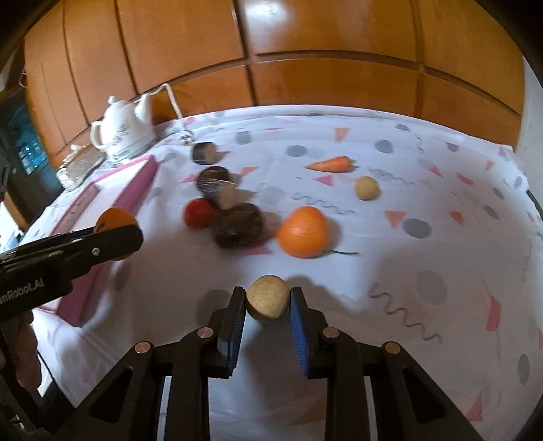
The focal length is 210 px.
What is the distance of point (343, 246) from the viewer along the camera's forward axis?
163 mm

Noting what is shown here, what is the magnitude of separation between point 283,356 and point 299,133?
317 mm

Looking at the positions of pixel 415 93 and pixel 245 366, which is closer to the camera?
pixel 245 366

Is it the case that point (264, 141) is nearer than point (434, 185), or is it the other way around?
point (434, 185)

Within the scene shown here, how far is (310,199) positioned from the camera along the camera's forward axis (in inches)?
8.46

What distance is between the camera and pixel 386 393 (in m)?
0.047

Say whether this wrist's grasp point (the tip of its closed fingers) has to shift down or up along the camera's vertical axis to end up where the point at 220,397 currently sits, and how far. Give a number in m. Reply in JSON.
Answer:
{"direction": "down", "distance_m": 0.059}

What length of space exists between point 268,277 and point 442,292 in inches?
5.42

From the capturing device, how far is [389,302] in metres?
0.124

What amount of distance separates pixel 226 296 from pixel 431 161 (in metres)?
0.345

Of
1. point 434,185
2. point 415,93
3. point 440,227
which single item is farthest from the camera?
point 415,93

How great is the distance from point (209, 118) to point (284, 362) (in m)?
0.510

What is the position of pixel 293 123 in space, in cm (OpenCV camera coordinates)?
(5.3, -22.4, 37.0)

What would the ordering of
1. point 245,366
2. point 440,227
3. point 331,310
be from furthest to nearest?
point 440,227, point 331,310, point 245,366

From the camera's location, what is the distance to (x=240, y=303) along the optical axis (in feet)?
0.342

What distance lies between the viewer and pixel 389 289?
0.426 feet

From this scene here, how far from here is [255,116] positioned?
0.420 meters

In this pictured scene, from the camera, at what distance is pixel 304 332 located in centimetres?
8.1

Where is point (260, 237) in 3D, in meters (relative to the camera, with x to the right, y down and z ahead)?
(-0.006, 0.001, 0.183)

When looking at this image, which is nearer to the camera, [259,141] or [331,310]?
[331,310]

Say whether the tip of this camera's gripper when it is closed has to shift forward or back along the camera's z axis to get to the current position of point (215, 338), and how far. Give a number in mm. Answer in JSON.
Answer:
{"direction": "back", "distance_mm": 53}

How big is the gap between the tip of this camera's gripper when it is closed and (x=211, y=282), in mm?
51

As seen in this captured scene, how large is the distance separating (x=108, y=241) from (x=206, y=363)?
9.1cm

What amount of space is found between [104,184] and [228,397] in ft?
1.459

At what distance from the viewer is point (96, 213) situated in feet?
0.874

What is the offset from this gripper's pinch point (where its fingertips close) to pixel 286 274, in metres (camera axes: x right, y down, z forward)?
(0.014, -0.008, 0.024)

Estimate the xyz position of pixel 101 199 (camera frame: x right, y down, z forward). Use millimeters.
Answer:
(-314, -70, 301)
